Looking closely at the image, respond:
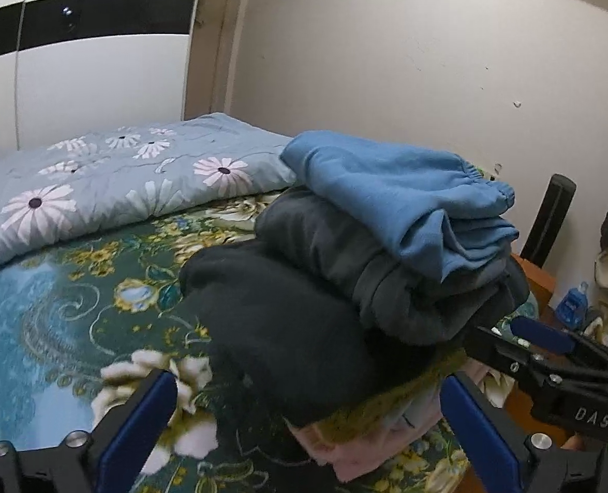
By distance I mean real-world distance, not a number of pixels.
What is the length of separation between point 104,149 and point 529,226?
2047 millimetres

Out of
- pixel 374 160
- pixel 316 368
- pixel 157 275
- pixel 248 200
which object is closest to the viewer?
pixel 316 368

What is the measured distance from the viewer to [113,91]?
136.7cm

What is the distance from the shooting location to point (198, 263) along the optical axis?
0.937ft

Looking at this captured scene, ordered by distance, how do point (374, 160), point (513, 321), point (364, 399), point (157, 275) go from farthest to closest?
point (157, 275) → point (374, 160) → point (513, 321) → point (364, 399)

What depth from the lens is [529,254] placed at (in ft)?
4.107

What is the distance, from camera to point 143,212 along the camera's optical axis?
23.63 inches

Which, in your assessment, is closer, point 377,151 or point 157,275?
point 377,151

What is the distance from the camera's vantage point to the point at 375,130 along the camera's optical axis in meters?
2.079

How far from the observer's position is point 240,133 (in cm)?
114.4

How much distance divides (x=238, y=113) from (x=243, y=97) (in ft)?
0.667

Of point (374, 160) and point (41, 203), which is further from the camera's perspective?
point (41, 203)

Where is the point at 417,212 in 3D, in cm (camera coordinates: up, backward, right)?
(1.9, -16.6, 6.2)

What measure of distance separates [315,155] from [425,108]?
1872mm

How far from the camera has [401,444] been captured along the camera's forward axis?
0.260 m

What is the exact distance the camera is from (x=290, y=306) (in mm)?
202

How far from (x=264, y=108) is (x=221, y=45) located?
1.085 m

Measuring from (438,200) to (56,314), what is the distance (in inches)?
19.81

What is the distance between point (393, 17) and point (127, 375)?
91.72 inches

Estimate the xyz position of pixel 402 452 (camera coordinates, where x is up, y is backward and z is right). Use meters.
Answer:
(-0.219, -0.277, 0.107)

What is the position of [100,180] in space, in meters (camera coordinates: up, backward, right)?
(0.159, -0.598, -0.455)

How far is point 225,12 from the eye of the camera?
2775 mm

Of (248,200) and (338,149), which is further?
(248,200)
